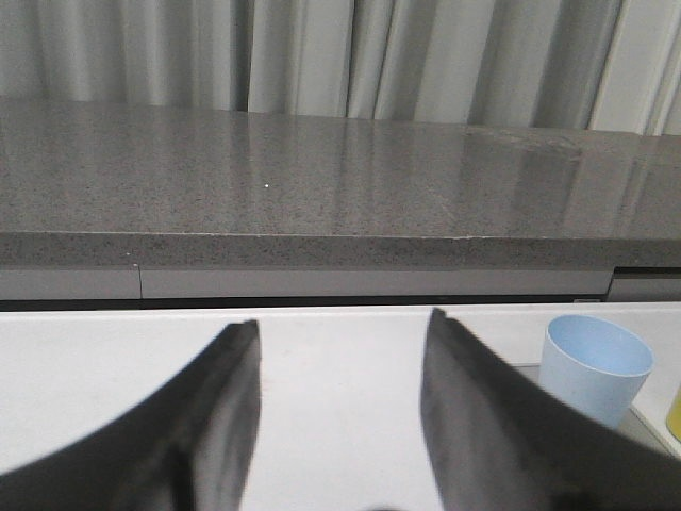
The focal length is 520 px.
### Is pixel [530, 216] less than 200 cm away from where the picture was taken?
yes

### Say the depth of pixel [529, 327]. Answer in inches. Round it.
25 in

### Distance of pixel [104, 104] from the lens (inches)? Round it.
42 in

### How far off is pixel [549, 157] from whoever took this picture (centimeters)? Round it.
99 cm

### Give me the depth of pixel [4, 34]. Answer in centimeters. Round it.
100 cm

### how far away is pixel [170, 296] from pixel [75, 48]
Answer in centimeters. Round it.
68 cm

